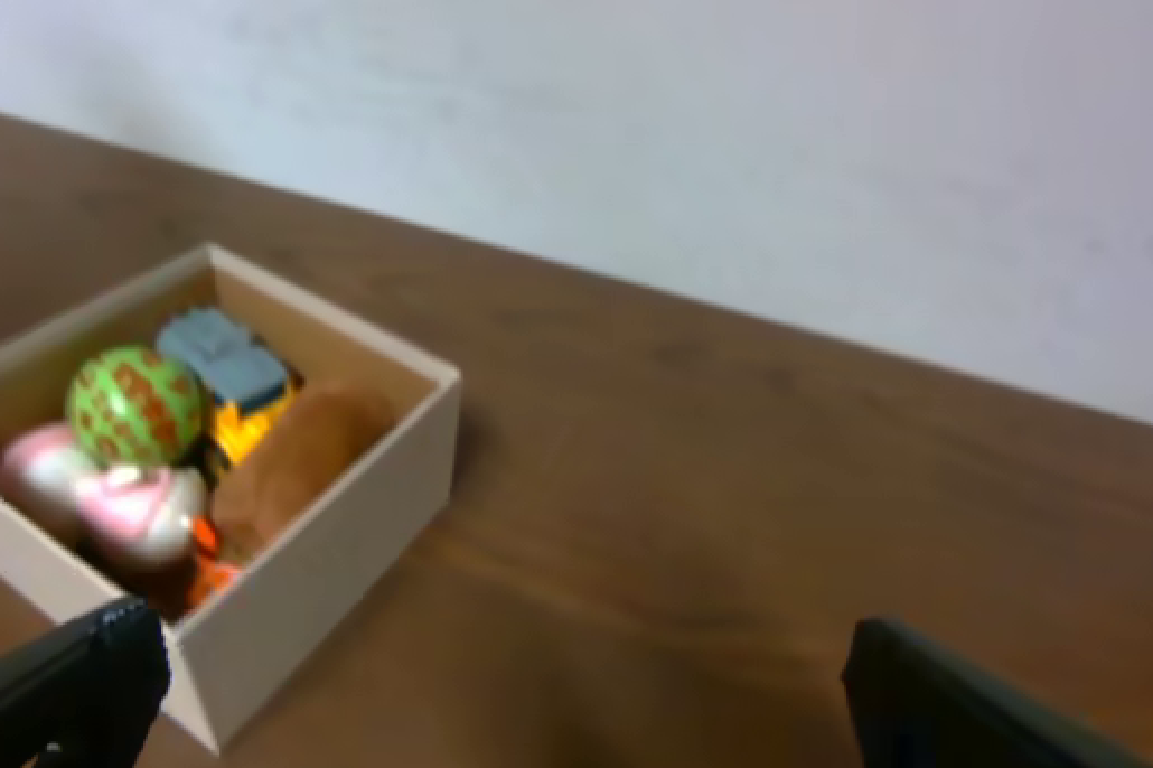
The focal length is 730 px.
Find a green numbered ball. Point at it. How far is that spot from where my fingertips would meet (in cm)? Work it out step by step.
Where the fingertips would meet: pixel (497, 666), depth ≈ 9.5 cm
Green numbered ball: pixel (135, 392), depth ≈ 35.8 cm
Forward = object depth − fingertip depth = 35.8 − 9.5 = 26.3 cm
Right of the fingertips ≈ -18.0 cm
Down from the fingertips ≈ -3.8 cm
Straight-line distance = √(forward² + right² + down²) = √(26.3² + (-18.0)² + (-3.8)²) = 32.1 cm
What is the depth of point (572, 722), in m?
0.351
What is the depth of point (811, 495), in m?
0.484
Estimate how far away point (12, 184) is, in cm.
64.7
